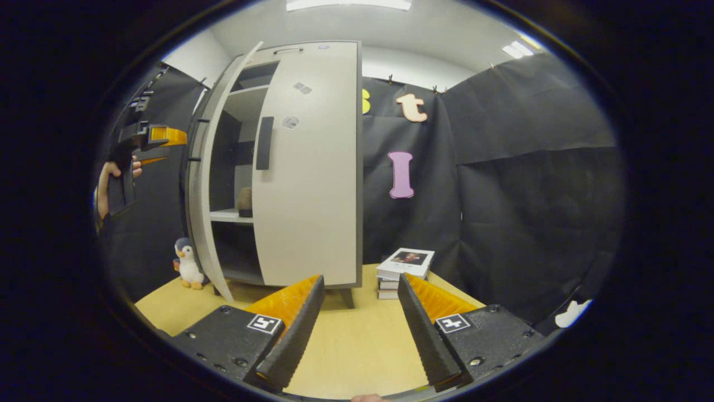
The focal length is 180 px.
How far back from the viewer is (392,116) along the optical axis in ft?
3.25

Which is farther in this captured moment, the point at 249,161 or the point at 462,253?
the point at 462,253

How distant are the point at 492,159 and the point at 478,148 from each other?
12.7cm

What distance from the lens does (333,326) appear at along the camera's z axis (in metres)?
0.35

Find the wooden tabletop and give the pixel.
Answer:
(357, 340)

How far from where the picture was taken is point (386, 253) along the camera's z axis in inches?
40.12

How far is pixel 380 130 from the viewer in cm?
96.2

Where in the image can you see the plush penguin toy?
(188, 263)

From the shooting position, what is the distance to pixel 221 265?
0.42 meters

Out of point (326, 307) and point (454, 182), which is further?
point (454, 182)

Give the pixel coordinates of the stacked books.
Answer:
(403,267)

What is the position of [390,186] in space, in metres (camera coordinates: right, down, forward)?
(0.183, -0.123, 0.989)

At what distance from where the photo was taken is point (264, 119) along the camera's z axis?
323 mm

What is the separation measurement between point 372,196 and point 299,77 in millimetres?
752

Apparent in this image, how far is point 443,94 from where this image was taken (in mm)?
1015

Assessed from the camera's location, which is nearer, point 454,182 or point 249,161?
point 249,161

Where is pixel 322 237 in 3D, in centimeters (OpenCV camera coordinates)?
(-8.6, 8.7, 41.8)

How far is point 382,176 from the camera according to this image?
38.47 inches

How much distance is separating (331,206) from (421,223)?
2.585 ft

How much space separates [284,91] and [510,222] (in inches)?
46.98

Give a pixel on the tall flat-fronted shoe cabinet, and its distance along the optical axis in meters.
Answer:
[312,184], 0.404 meters
